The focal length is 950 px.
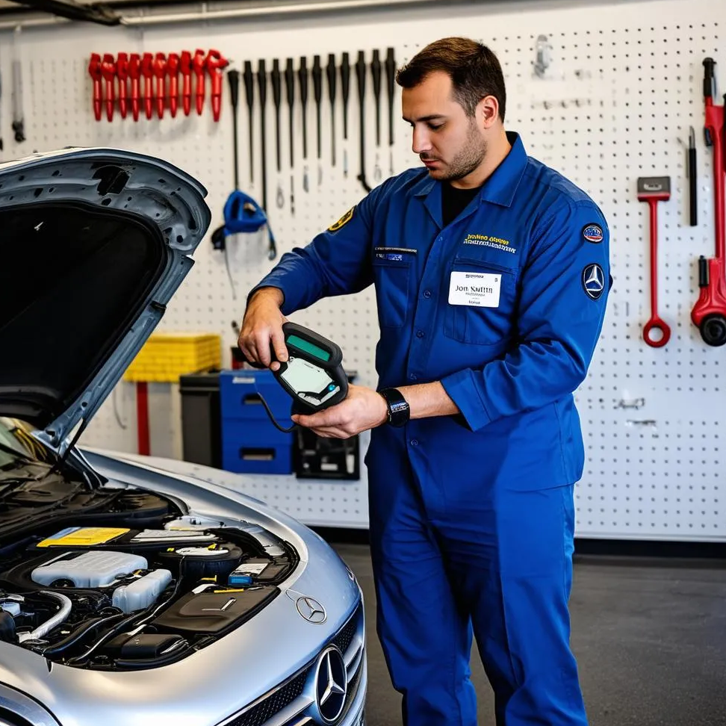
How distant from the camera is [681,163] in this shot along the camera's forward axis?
3932 millimetres

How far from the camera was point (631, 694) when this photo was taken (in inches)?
113

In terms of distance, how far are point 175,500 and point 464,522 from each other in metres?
0.70

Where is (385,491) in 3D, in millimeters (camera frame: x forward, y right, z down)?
(2133, 50, 290)

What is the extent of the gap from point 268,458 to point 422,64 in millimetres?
2500

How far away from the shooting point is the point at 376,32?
4142 mm

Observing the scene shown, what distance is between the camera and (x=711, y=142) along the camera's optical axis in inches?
151

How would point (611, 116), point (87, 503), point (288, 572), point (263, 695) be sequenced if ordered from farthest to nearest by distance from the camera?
point (611, 116) > point (87, 503) > point (288, 572) > point (263, 695)

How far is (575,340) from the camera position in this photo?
6.37ft

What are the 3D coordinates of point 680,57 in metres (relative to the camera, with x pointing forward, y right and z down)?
(3.86, 1.30, -1.25)

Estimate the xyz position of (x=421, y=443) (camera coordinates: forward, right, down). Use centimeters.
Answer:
(206, 13, 17)

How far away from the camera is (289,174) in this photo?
4313 millimetres

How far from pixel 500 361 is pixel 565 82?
245cm

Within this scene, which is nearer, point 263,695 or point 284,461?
point 263,695

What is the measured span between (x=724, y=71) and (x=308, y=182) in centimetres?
182

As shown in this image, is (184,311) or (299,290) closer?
(299,290)

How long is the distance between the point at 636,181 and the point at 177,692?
127 inches

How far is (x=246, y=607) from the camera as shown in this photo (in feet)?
5.22

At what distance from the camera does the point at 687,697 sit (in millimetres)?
2835

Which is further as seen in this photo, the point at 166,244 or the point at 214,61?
the point at 214,61

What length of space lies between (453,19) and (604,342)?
1.53m

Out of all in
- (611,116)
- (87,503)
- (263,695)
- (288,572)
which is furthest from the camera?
(611,116)

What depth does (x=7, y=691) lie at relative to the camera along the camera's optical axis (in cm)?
126
